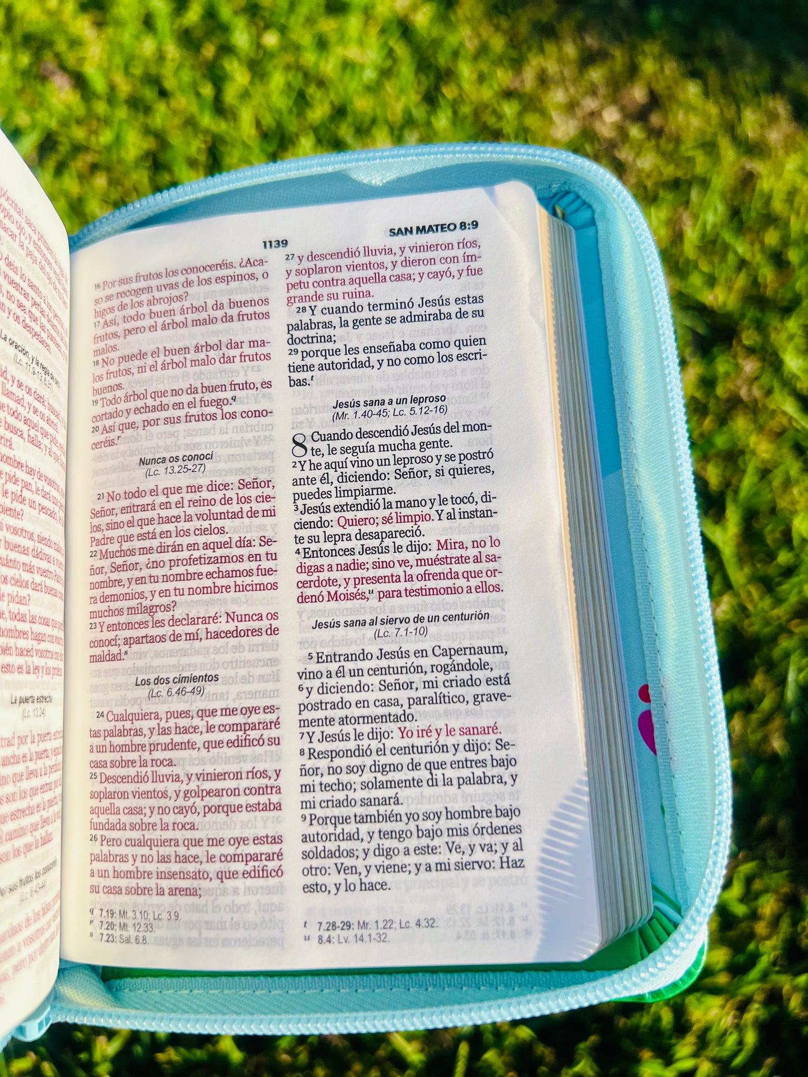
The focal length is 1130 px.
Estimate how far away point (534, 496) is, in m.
0.247
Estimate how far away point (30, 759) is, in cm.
23.6
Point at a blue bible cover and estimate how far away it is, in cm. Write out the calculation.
Position in the image: (641, 610)
Edges: (467, 1023), (576, 157)
Apparent size = sqrt((576 - 467)**2 + (1023 - 157)**2) = 873 px
Real size ~ 19.3 cm
Depth = focal length * real size / apparent size = 1130 * 19.3 / 873 = 25.0 cm
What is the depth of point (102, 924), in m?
0.244
